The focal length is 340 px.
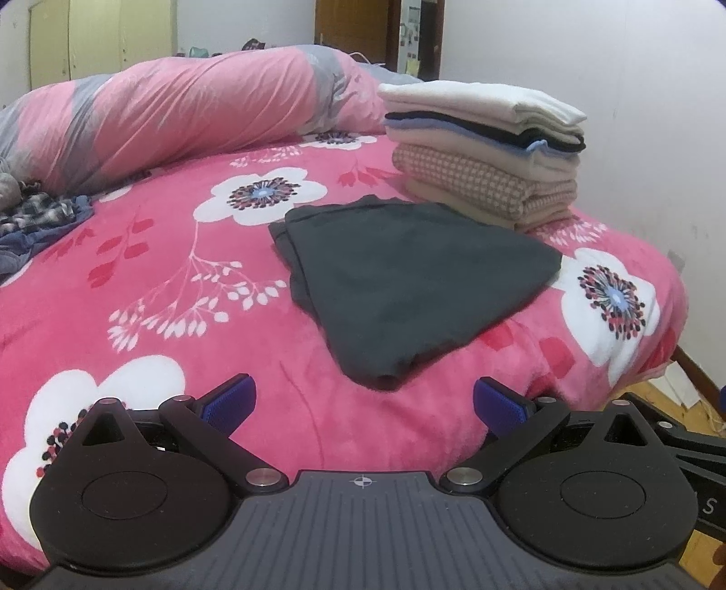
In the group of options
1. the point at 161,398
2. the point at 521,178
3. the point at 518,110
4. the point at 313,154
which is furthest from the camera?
the point at 313,154

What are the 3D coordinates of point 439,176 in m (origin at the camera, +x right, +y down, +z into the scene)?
(0.119, -0.195, 0.509)

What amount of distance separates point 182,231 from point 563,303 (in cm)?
52.8

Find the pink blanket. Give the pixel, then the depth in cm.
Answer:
[159, 281], 35.8 cm

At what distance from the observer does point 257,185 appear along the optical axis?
592 millimetres

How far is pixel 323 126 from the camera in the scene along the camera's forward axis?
0.858m

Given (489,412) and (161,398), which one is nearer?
(489,412)

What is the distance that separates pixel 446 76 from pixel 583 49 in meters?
0.983

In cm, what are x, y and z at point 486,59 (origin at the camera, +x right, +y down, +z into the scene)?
(64.9, -127.2, 139.2)

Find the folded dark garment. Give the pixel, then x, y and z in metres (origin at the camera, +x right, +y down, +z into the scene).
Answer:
(408, 281), at (0.042, -0.017, 0.325)

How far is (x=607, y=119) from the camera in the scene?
37.10 inches

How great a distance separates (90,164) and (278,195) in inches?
19.00

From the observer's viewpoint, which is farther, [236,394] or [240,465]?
[236,394]

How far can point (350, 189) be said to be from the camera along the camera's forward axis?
0.593 m

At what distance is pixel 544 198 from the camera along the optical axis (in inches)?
18.06

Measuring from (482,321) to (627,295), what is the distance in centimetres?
26.7

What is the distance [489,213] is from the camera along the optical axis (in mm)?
467

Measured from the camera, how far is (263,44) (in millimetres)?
1846

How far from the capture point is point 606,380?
12.70 inches
